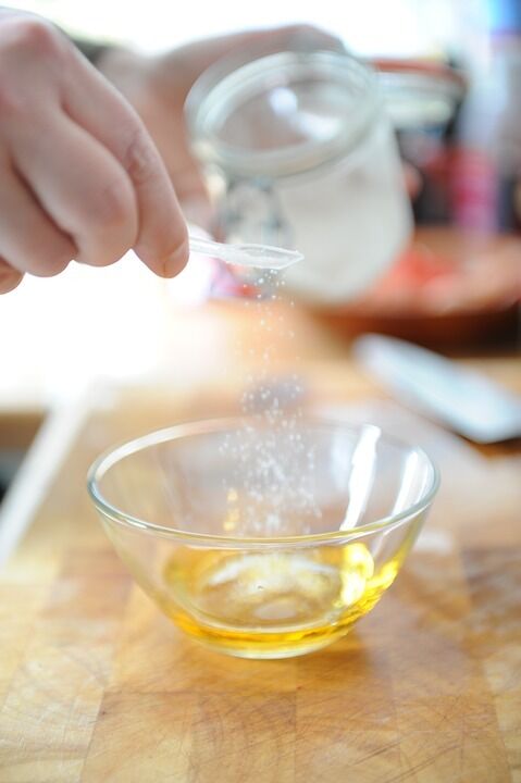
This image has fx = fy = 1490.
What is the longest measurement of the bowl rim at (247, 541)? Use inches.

4.3 inches

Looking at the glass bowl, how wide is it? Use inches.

4.3 inches

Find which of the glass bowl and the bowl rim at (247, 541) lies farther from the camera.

the glass bowl

